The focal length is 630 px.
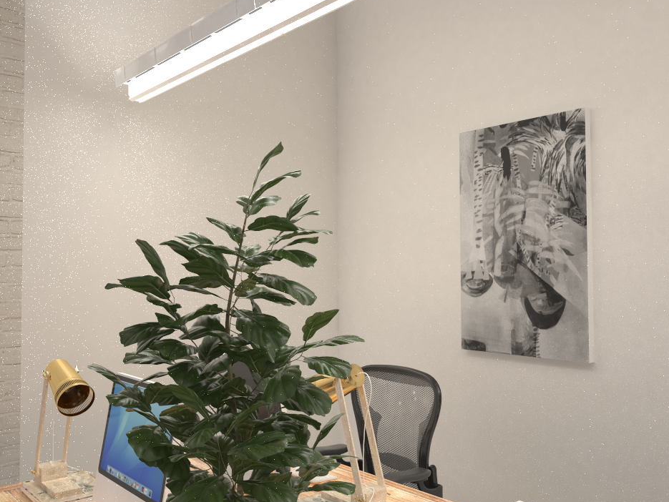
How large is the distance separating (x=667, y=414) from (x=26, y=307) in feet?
9.60

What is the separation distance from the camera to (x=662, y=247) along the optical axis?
2701 mm

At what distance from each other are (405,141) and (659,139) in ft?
4.94

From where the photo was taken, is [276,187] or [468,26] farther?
[276,187]

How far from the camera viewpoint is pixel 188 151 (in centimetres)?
360

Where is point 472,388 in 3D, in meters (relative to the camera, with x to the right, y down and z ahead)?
(0.75, 0.75, 3.44)

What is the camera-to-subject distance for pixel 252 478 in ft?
3.84

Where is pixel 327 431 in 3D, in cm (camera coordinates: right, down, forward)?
(-1, 35, 123)

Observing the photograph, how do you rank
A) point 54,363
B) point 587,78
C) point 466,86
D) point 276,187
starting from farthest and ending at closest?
point 276,187 > point 466,86 > point 587,78 > point 54,363

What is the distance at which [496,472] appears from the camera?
3316mm

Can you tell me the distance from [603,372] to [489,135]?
131cm

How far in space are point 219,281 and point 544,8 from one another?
2681mm

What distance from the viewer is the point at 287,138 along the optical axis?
4067 mm

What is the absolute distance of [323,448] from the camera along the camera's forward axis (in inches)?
122

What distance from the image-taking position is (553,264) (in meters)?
3.04

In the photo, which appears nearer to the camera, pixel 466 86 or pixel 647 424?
pixel 647 424

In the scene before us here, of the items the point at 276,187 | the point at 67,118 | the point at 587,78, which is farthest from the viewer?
the point at 276,187

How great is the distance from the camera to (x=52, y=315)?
311 cm

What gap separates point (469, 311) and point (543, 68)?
4.28 feet

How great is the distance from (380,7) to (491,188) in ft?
4.99

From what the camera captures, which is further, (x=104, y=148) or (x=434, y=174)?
(x=434, y=174)

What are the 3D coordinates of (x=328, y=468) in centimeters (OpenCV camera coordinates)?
(-1, 39, 114)

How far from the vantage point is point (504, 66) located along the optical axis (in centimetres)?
333
